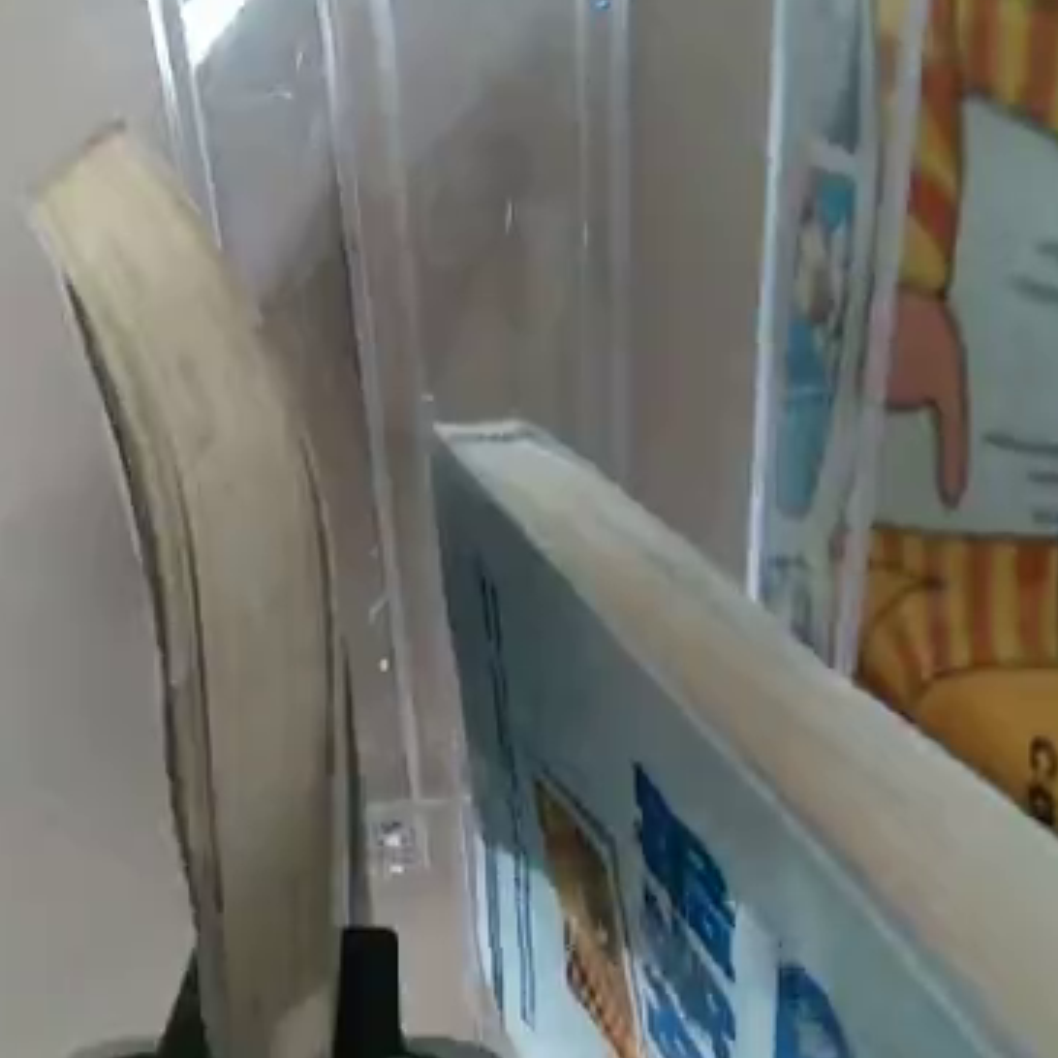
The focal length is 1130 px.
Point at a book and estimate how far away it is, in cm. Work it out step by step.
Pixel: (199, 402)
Opposite edges: (165, 708), (345, 675)
Size in the image = √((345 - 165)² + (708 - 675)²) = 183 px
Real size ≈ 2.0 cm
Depth = focal length · real size / size in the image = 1130 · 2.0 / 183 = 12.3 cm
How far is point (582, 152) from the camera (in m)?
0.302
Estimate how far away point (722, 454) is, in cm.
34.2
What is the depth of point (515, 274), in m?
0.317
